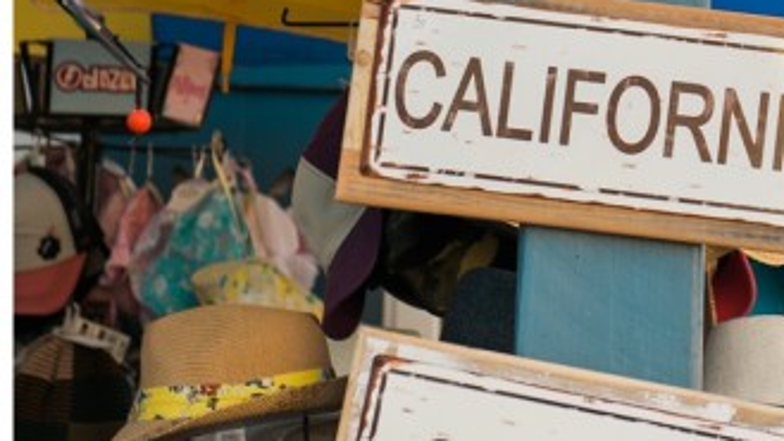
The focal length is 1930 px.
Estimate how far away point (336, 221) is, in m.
2.830
